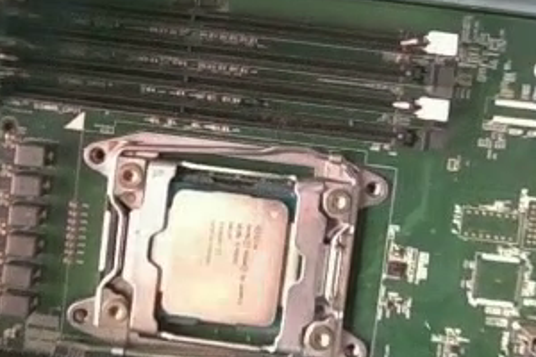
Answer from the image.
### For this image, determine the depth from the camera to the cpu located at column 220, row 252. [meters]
0.236 m from the camera.

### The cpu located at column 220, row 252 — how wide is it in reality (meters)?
About 0.044 m, judging by the image.

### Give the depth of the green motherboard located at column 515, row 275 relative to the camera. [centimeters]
Around 24.1 cm.

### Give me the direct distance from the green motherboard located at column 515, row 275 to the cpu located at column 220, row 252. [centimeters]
Straight line: 10.1 cm.

